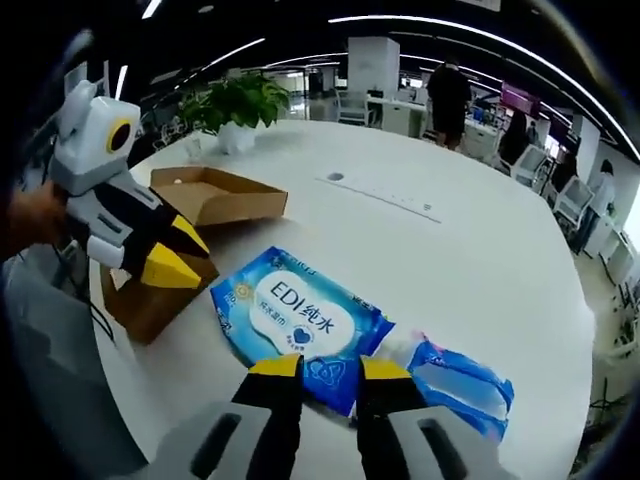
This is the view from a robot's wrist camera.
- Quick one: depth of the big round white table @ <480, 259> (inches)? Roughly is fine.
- Measured from the camera, the big round white table @ <480, 259> is 11 in away.
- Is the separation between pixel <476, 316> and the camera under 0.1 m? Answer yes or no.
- No.
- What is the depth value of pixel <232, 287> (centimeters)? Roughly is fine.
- The distance between the lens and pixel <232, 287> is 21 cm.
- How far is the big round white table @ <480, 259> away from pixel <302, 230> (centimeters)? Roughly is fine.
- Pixel <302, 230> lies at a distance from the big round white table @ <480, 259> of about 30 cm.
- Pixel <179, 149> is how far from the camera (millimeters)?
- Looking through the camera, pixel <179, 149> is about 909 mm away.
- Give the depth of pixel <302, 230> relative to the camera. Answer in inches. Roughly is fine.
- Looking through the camera, pixel <302, 230> is about 13 in away.
